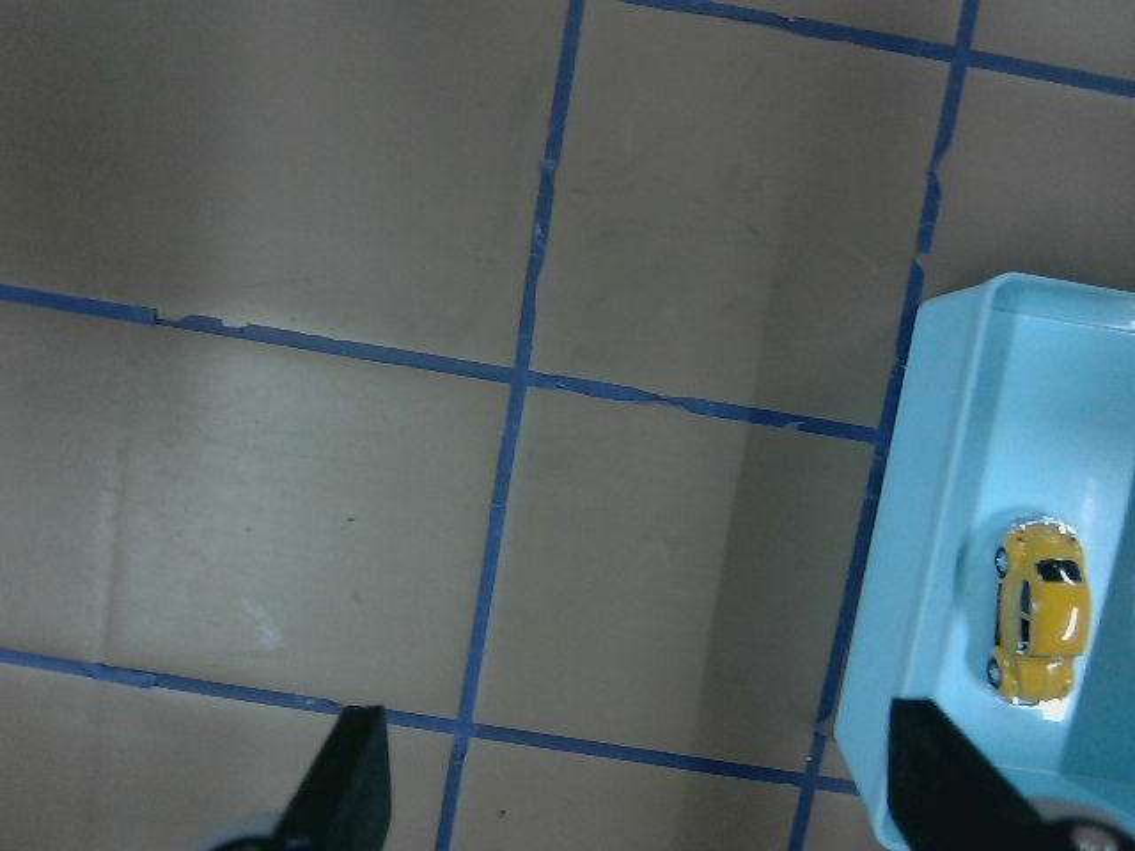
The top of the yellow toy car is 5 centimeters above the work surface.
